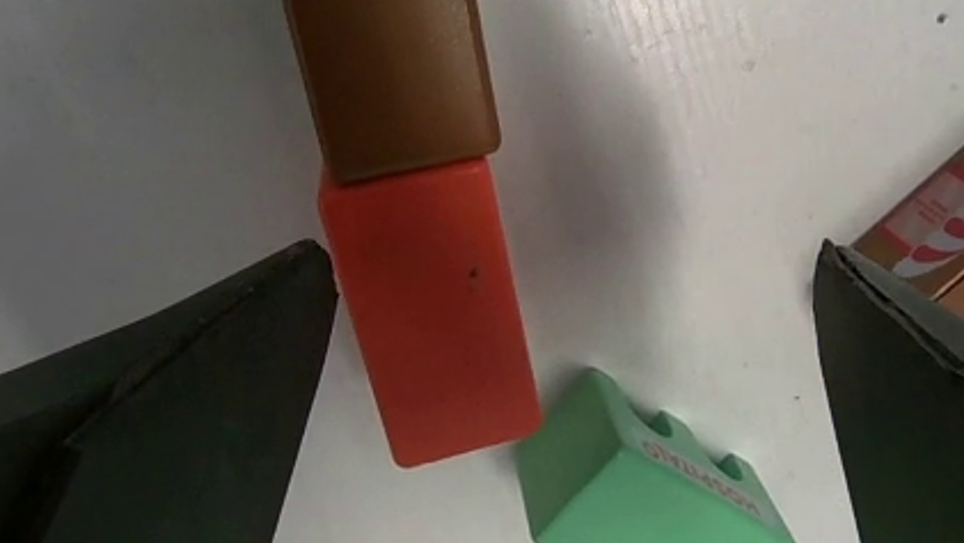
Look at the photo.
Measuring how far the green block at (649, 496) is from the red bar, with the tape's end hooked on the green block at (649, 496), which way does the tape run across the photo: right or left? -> left
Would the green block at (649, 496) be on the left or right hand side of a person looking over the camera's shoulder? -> right
